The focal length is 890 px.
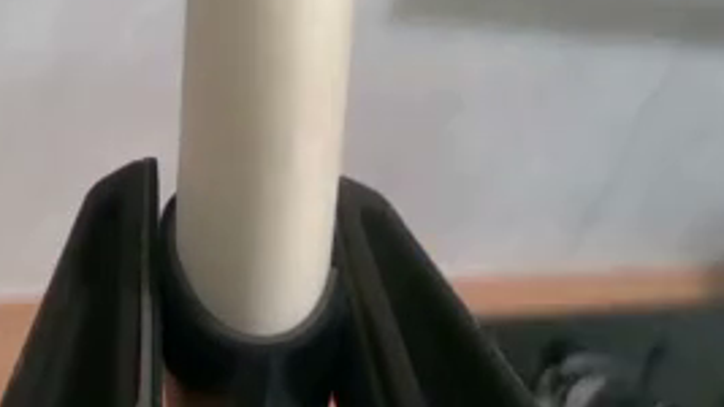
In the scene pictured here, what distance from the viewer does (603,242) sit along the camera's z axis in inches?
48.14

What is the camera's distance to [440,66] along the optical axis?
2.968 ft

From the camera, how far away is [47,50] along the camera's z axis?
674 mm

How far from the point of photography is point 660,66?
1.07 meters

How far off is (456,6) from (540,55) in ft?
0.46

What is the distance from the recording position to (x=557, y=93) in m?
1.01

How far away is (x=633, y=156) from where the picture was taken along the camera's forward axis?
3.778 feet

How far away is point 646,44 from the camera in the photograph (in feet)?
3.40

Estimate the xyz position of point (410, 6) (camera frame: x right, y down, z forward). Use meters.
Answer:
(0.039, -0.180, 0.842)

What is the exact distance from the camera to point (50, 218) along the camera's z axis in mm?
761

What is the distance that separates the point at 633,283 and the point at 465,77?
43.4 cm

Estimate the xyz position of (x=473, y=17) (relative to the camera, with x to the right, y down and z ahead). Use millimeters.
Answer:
(99, -176, 888)

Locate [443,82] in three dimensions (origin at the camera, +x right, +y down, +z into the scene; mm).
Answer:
(74, -119, 919)

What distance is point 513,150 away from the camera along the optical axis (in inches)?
40.90
